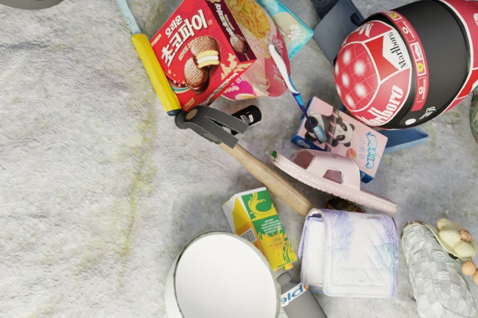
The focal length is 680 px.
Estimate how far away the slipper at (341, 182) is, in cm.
108.4
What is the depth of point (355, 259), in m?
0.988
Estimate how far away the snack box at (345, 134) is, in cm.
116.3
